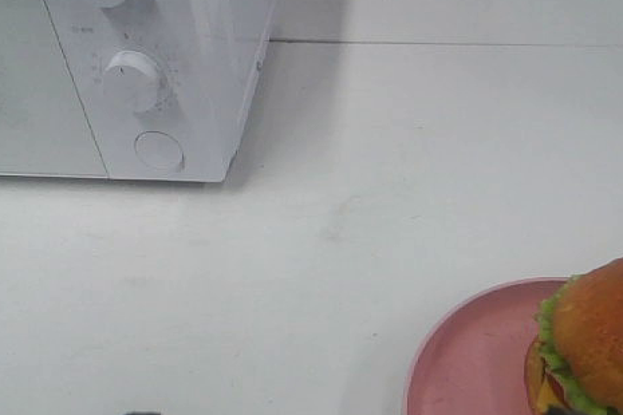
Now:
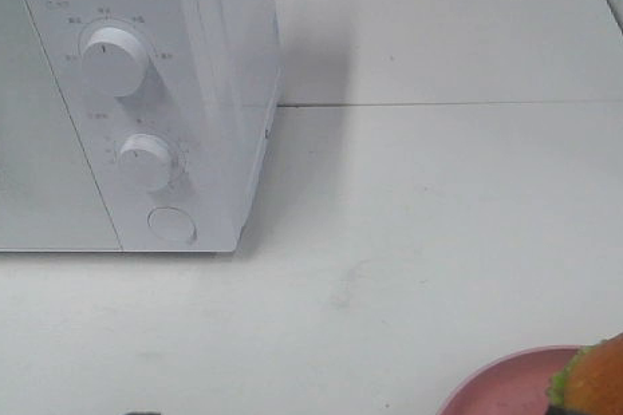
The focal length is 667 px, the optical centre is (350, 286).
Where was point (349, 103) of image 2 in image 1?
[343, 41]
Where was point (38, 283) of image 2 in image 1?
[22, 208]
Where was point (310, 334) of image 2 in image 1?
[299, 265]
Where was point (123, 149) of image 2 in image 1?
[109, 65]
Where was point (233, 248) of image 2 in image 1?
[222, 178]
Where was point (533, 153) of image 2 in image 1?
[530, 94]
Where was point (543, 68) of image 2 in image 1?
[543, 11]
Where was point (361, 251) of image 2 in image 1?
[352, 185]
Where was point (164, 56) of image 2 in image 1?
out of view
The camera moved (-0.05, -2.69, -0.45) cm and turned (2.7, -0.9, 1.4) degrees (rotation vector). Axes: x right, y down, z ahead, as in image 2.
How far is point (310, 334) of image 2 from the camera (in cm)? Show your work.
Match in image 1: (299, 265)
Lens distortion: small
Corrected for the turn = (299, 265) rotated by (-2.7, 0.9, -1.4) degrees = (309, 298)
Disparity in y = 298 - 334 = -36 px
Pixels from centre = 298 - 286 = 12 px
Depth = (focal length × move down - pixels from centre × move ahead) / disparity = (667 × (-2.69) - 12 × (-0.45)) / (-36) = (-1794.23 - (-5.4)) / (-36) = -1788.83 / (-36) = 49.7 cm
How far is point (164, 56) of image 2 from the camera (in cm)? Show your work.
Match in image 1: out of view, so can't triangulate
Depth ≈ 41.8 cm
